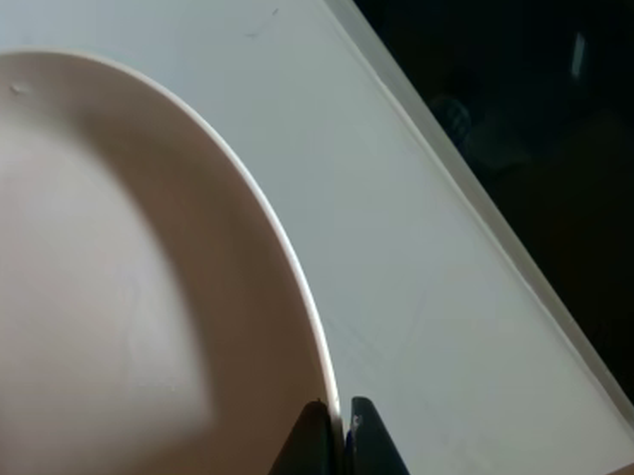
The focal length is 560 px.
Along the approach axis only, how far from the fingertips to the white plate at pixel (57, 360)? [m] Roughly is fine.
0.04 metres.
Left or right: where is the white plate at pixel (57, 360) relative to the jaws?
Left.
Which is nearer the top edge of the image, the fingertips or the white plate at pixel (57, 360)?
The white plate at pixel (57, 360).
